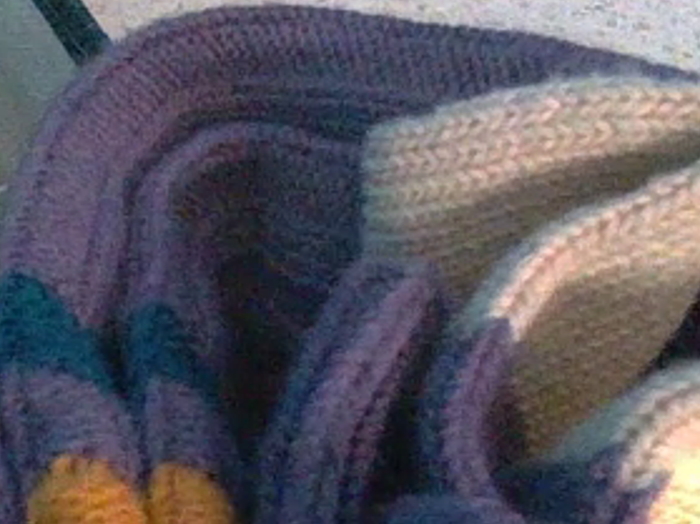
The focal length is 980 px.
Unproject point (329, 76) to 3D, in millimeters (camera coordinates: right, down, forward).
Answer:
(-2, -16, 87)

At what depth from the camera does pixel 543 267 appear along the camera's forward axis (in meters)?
0.069

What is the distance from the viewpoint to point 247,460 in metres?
0.068

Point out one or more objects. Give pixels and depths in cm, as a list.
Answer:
- socks (277,490): 6.3 cm

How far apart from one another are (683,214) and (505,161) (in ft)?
0.043

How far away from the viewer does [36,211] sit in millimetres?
68

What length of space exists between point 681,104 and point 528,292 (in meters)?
0.019

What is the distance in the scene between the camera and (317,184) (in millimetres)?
83

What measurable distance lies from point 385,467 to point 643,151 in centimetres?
3.1

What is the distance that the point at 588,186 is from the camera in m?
0.076

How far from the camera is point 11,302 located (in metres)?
0.065

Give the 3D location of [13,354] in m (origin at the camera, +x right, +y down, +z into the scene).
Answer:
(-0.022, 0.006, 0.063)

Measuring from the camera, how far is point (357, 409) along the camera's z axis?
0.064m

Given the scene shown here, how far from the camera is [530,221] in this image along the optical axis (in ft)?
0.248
